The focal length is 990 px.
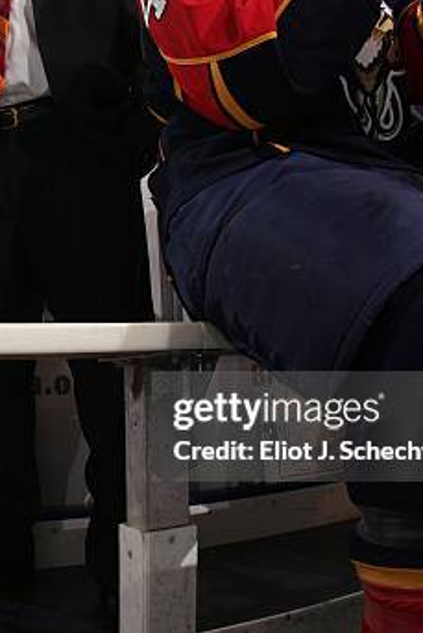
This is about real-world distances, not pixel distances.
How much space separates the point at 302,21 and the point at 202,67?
0.41 feet

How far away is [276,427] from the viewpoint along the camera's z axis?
50.7 inches

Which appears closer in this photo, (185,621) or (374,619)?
(374,619)

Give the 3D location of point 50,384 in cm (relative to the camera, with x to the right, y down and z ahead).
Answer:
(-35, 15, 216)

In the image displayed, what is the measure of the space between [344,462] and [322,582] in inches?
37.9

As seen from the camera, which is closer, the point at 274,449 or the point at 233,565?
the point at 274,449

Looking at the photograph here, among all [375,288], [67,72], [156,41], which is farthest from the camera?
[67,72]

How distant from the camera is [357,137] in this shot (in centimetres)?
125

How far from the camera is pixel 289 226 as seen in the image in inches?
40.7

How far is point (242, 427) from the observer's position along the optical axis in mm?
1198

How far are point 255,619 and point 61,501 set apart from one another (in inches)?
25.6

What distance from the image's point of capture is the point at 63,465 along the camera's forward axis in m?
2.16

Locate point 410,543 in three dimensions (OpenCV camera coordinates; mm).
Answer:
(191, 216, 960)

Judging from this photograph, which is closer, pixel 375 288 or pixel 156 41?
pixel 375 288

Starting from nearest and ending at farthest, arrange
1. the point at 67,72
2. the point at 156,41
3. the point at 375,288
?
the point at 375,288, the point at 156,41, the point at 67,72

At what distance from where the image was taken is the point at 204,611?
5.72ft

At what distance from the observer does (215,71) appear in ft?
3.59

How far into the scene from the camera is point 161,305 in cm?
210

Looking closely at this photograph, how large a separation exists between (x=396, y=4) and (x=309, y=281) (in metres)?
0.75

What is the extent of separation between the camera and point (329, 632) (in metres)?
1.68

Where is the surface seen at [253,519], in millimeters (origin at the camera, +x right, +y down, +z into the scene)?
(97, 456, 2270)

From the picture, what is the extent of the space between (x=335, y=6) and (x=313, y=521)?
1.55m

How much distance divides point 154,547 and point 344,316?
0.52 metres
